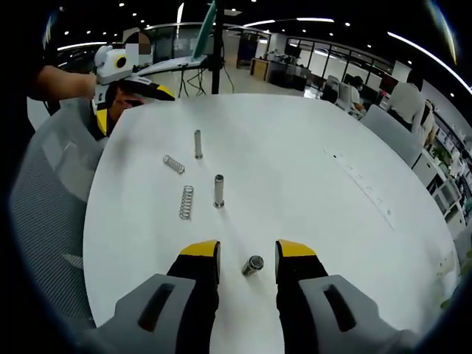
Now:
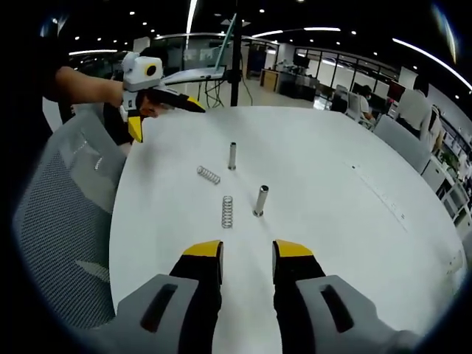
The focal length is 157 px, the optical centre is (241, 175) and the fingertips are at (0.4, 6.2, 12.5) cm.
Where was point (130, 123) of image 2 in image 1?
[98, 116]
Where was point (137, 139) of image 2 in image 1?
[104, 132]
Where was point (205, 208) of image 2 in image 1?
[167, 198]
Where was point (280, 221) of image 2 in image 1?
[248, 213]
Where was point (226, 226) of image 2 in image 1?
[184, 216]
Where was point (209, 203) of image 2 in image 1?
[172, 194]
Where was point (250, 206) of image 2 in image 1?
[212, 197]
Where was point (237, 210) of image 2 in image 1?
[196, 201]
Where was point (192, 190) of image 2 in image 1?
[159, 181]
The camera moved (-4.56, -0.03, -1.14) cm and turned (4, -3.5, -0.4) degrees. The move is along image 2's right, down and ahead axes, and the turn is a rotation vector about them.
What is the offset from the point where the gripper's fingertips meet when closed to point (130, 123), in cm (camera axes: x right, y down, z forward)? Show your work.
Match in image 1: (98, 116)
Lens distortion: too large to triangulate
Estimated depth: about 19.0 cm
Right of the camera: about -17.3 cm
Down from the camera: about -8.0 cm
From the fingertips = (right, down, depth) - fingertips = (-17.3, -8.0, 19.0) - (0.4, 6.2, 12.5) = (-17.7, -14.2, 6.5) cm
If I closed now, would that point be between the fingertips? no
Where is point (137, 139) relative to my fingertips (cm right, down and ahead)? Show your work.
Match in image 1: (104, 132)
Lens distortion: too large to triangulate
Estimated depth: about 19.1 cm
Right of the camera: about -15.4 cm
Down from the camera: about -5.2 cm
From the fingertips = (right, down, depth) - fingertips = (-15.4, -5.2, 19.1) - (0.4, 6.2, 12.5) = (-15.8, -11.4, 6.6) cm
If I closed now, would that point be between the fingertips? no
